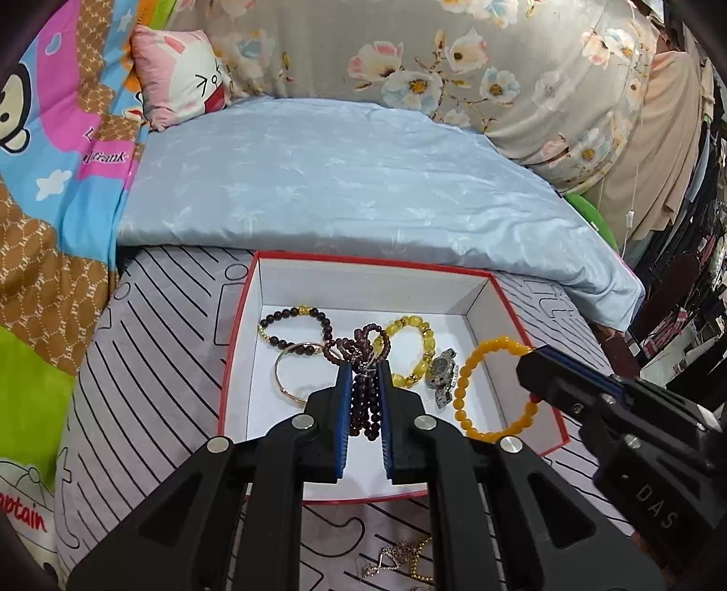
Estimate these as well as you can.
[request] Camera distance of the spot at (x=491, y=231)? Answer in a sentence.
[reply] The spot at (x=491, y=231) lies at roughly 40.3 cm from the camera.
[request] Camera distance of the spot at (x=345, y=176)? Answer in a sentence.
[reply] The spot at (x=345, y=176) lies at roughly 42.3 cm from the camera.
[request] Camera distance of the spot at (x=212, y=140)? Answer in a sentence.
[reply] The spot at (x=212, y=140) lies at roughly 45.6 cm from the camera.
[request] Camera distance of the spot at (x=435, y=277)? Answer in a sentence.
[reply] The spot at (x=435, y=277) lies at roughly 26.1 cm from the camera.
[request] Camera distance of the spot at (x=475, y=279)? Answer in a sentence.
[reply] The spot at (x=475, y=279) lies at roughly 27.0 cm from the camera.
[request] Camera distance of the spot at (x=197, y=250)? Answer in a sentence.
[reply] The spot at (x=197, y=250) lies at roughly 29.1 cm from the camera.
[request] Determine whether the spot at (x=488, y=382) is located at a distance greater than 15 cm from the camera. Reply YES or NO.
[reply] YES
